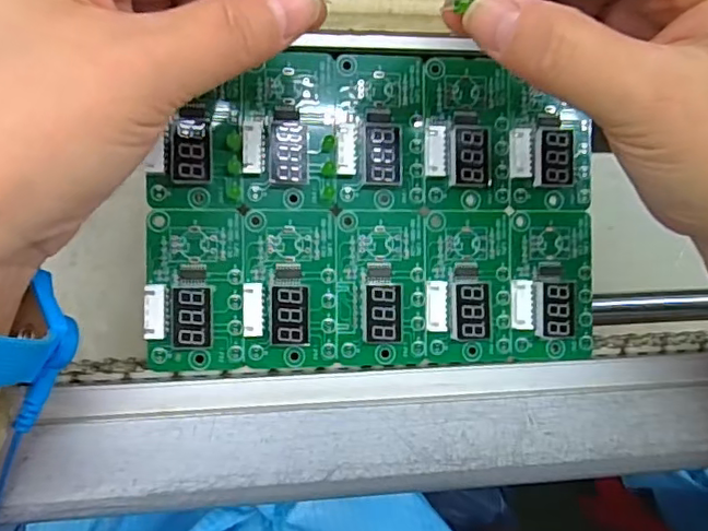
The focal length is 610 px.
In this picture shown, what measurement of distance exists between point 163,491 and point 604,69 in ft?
0.665

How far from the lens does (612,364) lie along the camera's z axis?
0.862 feet

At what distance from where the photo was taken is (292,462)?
23.4cm

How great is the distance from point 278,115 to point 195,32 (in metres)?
0.092

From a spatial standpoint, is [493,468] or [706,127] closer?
[706,127]

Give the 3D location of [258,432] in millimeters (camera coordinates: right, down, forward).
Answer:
(-36, 63, 232)

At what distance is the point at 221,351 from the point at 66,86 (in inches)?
5.08

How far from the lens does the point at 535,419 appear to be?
252 millimetres

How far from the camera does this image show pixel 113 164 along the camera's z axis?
0.488 feet

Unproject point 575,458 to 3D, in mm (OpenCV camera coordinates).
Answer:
(91, 79, 255)

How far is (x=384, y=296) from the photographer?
0.797ft

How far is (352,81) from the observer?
246 mm

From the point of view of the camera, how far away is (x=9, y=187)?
0.135 meters

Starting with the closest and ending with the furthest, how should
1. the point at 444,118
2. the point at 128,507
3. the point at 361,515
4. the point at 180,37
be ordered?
1. the point at 180,37
2. the point at 128,507
3. the point at 444,118
4. the point at 361,515

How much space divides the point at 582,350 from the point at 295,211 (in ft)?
0.447

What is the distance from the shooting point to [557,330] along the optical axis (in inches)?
10.08

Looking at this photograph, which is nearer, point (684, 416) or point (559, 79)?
point (559, 79)

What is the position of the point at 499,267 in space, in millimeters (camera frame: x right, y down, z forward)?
(61, 0, 259)

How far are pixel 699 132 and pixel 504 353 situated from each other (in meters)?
0.126

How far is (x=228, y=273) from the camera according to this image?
240 millimetres

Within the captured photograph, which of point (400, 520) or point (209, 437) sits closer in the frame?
point (209, 437)

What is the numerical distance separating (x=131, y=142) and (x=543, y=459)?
0.655 feet

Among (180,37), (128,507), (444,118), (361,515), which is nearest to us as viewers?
(180,37)
